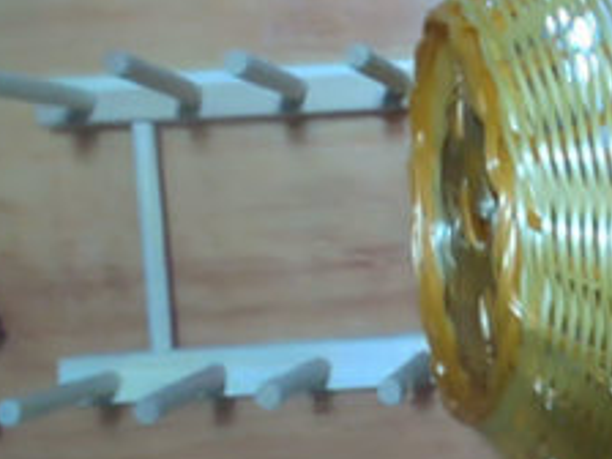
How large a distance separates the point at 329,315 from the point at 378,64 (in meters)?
0.133

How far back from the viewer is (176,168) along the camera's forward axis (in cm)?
52.5

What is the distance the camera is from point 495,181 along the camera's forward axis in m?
0.317

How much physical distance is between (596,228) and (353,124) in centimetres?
22.2

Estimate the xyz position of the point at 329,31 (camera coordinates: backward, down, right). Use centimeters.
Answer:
(-51.1, -8.1, 1.0)

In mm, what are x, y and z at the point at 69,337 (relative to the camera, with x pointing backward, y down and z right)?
(-536, 45, -97)

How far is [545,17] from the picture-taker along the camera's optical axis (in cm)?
31.5

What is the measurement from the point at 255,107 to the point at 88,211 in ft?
0.279

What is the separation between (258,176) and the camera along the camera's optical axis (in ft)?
1.700

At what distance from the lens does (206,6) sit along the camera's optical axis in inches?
20.50

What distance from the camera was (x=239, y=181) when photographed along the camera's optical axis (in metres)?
0.520

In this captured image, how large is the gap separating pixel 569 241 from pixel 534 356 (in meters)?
0.035

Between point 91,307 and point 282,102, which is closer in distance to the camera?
point 282,102

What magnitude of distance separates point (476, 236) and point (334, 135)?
14.5 centimetres

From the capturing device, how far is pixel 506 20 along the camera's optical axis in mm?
325

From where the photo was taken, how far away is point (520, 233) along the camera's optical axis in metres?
0.312

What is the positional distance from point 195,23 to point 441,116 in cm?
16.1

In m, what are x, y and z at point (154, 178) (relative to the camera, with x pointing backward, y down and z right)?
(-0.518, -0.020, -0.060)

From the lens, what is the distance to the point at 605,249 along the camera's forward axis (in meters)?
0.297
